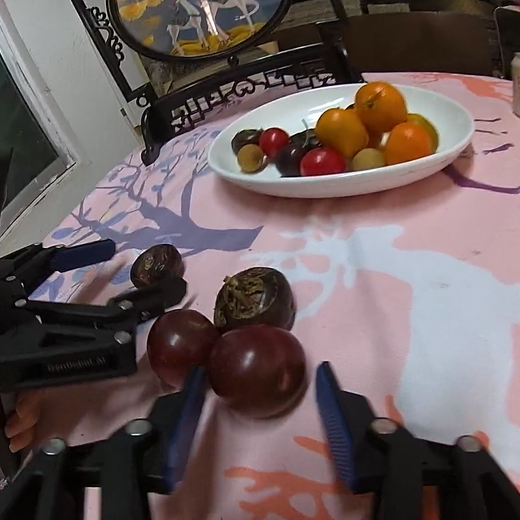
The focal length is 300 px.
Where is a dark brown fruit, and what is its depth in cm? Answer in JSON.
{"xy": [256, 366], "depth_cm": 10.9}
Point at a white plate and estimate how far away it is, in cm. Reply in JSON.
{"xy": [454, 123], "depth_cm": 19.9}
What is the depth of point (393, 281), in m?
0.148
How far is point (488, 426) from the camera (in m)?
0.085
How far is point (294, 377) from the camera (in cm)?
11.3
